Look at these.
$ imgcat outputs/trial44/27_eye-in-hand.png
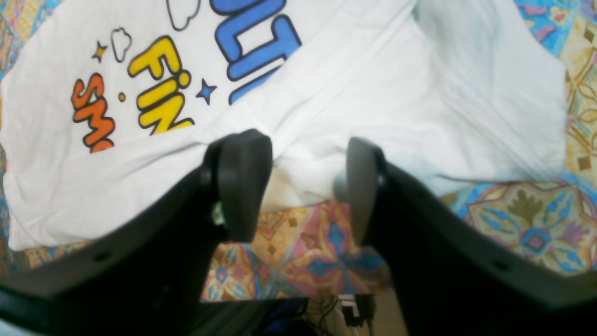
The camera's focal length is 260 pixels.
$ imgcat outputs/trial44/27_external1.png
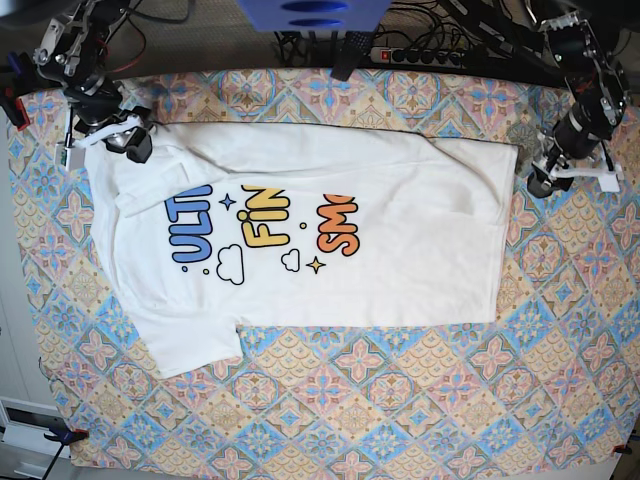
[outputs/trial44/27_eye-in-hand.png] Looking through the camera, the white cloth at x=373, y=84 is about 189 mm away.
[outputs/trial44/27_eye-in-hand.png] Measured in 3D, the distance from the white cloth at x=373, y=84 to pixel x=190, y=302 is 175 mm.
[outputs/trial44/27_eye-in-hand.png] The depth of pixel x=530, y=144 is 156 mm.
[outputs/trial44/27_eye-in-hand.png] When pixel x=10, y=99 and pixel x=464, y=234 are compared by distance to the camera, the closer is pixel x=464, y=234.
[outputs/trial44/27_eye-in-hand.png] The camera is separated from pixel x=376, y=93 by 188 mm.
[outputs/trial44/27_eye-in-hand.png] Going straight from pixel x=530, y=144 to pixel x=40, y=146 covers 534 mm.
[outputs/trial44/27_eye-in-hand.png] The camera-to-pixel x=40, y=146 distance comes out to 347 mm.
